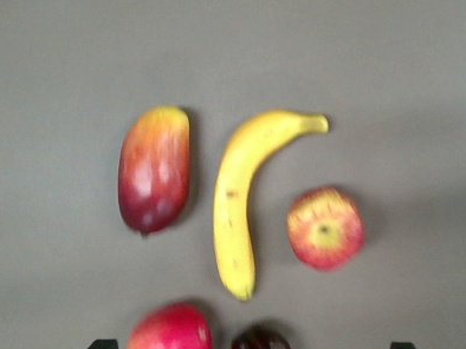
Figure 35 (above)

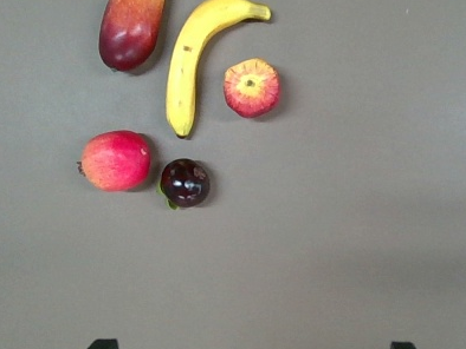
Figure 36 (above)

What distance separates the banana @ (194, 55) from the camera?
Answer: 56.2 cm
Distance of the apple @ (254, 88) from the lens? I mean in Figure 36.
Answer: 52.6 cm
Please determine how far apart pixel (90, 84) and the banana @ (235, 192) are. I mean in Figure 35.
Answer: 18.5 cm
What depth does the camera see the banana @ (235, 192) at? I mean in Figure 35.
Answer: 41.7 cm
